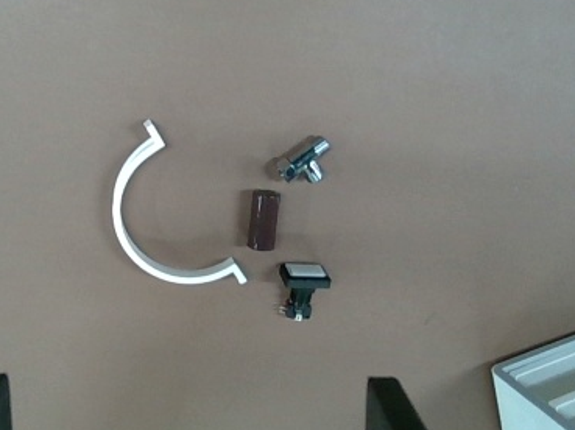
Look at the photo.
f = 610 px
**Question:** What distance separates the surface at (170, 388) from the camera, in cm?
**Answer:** 68.5cm.

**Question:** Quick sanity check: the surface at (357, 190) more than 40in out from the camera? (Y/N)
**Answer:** N.

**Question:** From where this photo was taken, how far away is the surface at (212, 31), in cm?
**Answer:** 59.1cm.

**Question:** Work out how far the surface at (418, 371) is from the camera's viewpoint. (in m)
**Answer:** 0.771m.

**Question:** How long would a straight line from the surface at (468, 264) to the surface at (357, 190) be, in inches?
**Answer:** 6.9in.

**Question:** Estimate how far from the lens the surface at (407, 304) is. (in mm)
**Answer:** 740mm.

